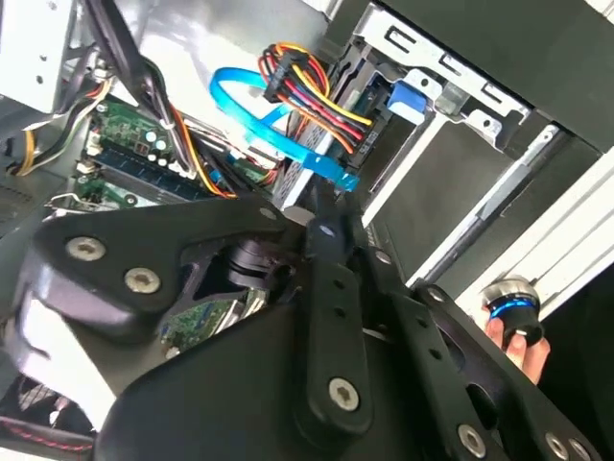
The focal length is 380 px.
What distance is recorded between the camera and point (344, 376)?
2.61 inches

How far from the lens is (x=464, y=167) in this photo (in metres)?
0.239

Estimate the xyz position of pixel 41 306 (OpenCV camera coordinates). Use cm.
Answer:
(-4.5, 1.3, 6.5)

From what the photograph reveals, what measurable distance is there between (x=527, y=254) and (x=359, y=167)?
1.050 ft

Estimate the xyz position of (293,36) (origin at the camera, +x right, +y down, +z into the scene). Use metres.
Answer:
(-0.009, -0.148, 0.293)

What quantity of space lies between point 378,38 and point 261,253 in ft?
0.309

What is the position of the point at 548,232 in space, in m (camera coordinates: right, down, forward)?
(0.258, 0.004, 0.400)

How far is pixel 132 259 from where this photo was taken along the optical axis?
0.236 feet

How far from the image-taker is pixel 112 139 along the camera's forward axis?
12.48 inches

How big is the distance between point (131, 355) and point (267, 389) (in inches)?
0.95

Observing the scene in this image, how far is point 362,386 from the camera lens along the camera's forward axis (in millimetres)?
66

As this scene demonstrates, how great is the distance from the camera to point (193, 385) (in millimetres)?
61

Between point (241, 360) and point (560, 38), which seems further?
point (560, 38)

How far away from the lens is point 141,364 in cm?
6.5

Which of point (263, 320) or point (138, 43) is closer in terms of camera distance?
point (263, 320)

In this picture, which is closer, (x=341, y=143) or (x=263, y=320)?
(x=263, y=320)

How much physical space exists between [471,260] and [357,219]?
85 millimetres

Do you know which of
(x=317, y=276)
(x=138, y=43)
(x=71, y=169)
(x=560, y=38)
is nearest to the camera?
(x=317, y=276)

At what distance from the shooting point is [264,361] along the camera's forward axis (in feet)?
0.232

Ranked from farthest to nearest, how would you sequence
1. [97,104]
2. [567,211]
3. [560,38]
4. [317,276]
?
[567,211], [97,104], [560,38], [317,276]

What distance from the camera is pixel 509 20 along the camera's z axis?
0.443ft

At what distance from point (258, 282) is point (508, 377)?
69mm

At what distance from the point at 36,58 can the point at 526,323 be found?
45.4 cm
